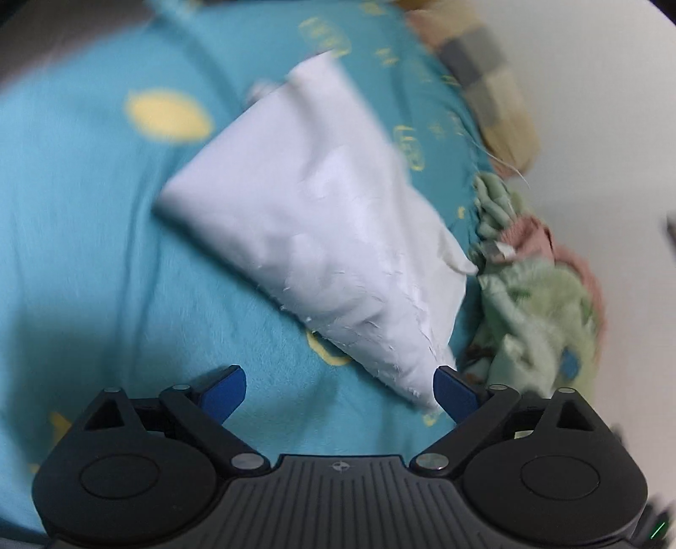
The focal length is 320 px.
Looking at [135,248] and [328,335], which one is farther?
[328,335]

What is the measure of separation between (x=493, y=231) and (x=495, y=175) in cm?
23.5

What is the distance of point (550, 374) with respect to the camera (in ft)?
1.358

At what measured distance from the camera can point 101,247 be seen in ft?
0.417

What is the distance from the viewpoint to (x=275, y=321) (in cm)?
20.4

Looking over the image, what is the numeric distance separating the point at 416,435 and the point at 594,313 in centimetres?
50.4

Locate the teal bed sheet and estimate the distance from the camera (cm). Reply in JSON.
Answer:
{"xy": [85, 253], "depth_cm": 12.0}

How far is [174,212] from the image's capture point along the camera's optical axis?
146mm

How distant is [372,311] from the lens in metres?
0.190

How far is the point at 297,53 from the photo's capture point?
0.283 m

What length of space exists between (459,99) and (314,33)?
25.89 inches

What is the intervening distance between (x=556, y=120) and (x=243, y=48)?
4.366 feet

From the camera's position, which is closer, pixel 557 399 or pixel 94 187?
pixel 557 399

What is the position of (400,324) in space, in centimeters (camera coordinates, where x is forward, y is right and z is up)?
(20.8, 4.0, -1.9)

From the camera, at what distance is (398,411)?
0.305 meters

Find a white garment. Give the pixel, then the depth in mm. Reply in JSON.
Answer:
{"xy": [312, 228], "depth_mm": 163}

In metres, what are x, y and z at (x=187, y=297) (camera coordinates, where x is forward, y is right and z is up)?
(0.162, -0.085, -0.001)

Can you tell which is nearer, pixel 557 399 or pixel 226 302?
pixel 557 399

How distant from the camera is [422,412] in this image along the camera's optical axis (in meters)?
0.346
